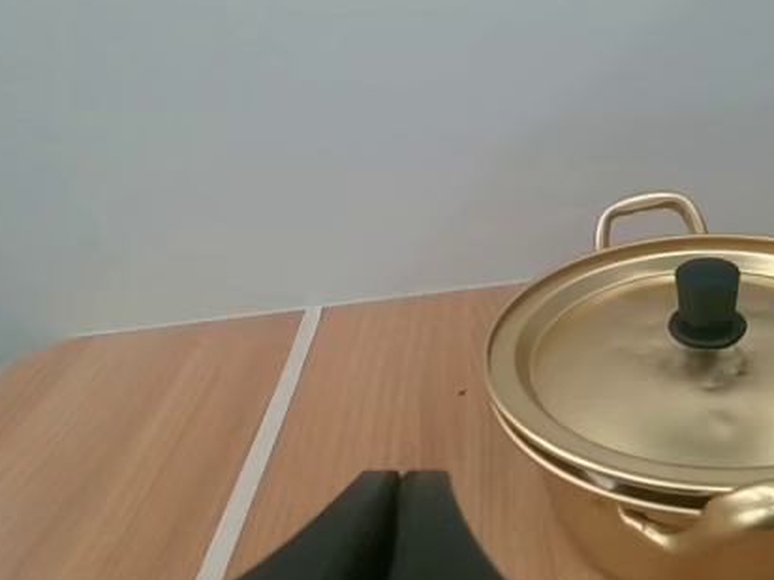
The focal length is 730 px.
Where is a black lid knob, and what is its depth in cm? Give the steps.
Position in the image: (703, 321)
Opposite edges: (708, 258), (708, 348)
Size in the image = 348 - 258 = 90 px
True size ≈ 3.3 cm
Depth = focal length × true size / size in the image = 730 × 3.3 / 90 = 26.8 cm
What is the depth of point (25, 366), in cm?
49.0
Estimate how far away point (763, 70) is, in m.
0.418
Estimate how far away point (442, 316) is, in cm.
46.9
